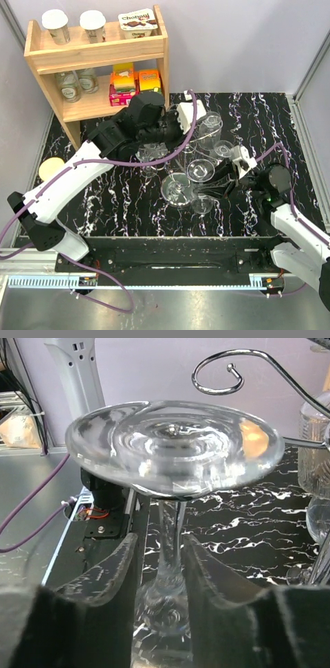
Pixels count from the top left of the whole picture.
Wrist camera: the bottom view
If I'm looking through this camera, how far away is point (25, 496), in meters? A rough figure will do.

0.66 meters.

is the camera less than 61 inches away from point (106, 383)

Yes.

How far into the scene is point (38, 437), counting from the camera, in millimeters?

809 millimeters.

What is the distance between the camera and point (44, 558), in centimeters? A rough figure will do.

50 centimeters.

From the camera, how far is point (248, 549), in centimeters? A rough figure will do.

49 centimeters.

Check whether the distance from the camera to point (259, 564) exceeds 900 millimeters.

No.

